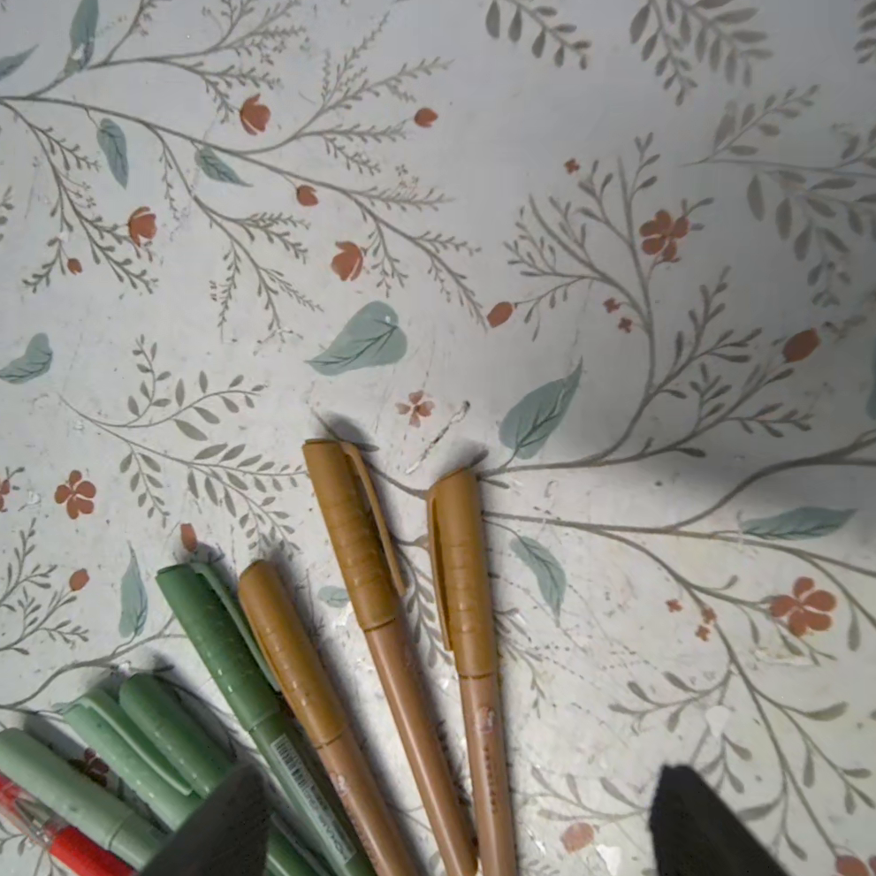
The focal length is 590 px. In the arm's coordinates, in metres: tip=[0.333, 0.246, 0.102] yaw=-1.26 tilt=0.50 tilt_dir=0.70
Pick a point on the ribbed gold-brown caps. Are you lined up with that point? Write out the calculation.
Ribbed gold-brown caps: at (354, 531)
Going straight down, the gripper lands at: (532, 637)
Error right in the picture ≈ -0.054 m
Error up in the picture ≈ 0.030 m
Picture right, in the arm's axes = (cos(yaw), sin(yaw)) = (cos(-1.26), sin(-1.26)) = (0.306, -0.952)
Picture up, in the arm's axes = (-sin(yaw), cos(yaw)) = (0.952, 0.306)
Move = error right × picture right + error up × picture up = -0.054 × (0.306, -0.952) + 0.030 × (0.952, 0.306) = (0.012, 0.061) m
Goal = tip + move = (0.333, 0.246) + (0.012, 0.061) = (0.345, 0.307) m
Length of the move = √(0.012² + 0.061²) = 0.062 m
Lined up (within 0.02 m)? 0.062 ≥ 0.02, so no
